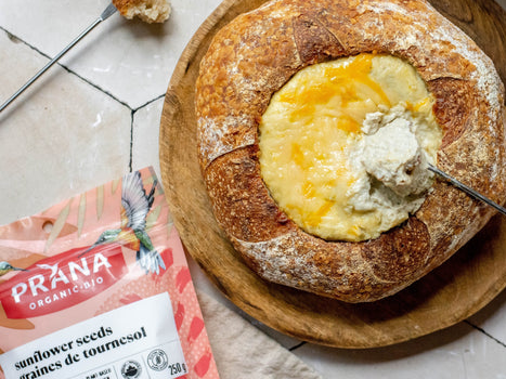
width across the melted cheese (centimeters)	13
the melted cheese at column 333, row 141–the round sourdough loaf at column 326, row 39 distance (centimeters)	7
width of the round sourdough loaf in scene (centimeters)	21
